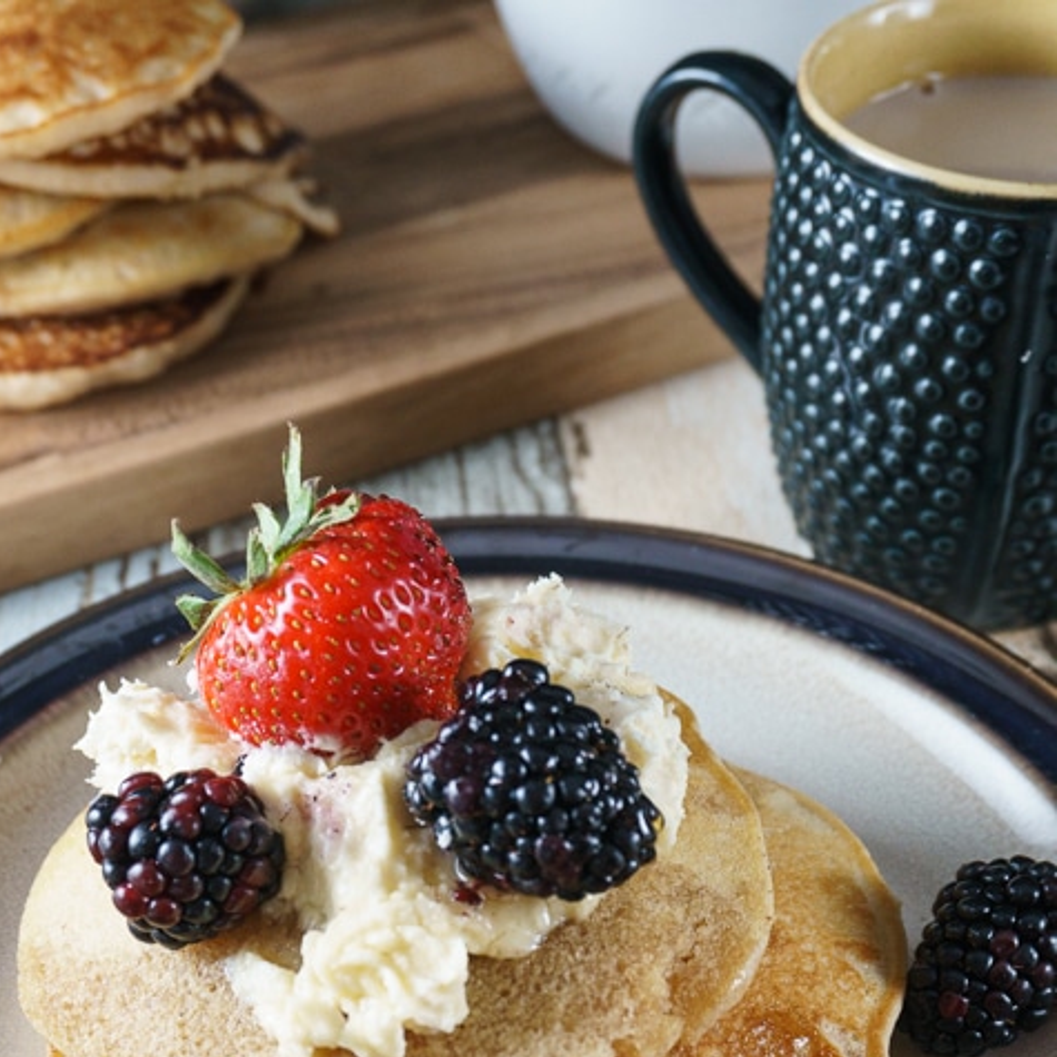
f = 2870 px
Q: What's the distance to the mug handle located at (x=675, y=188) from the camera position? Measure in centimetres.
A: 45.8 centimetres or so.
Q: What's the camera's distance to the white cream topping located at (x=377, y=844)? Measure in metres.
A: Looks like 0.321 metres.
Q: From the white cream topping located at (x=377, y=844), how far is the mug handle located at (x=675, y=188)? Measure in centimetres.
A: Around 17.9 centimetres, point to point.
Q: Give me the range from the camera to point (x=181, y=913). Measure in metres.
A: Approximately 0.321 metres.
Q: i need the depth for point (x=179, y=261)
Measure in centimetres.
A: The camera is 50.5 centimetres from point (x=179, y=261).
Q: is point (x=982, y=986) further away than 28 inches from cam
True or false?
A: false
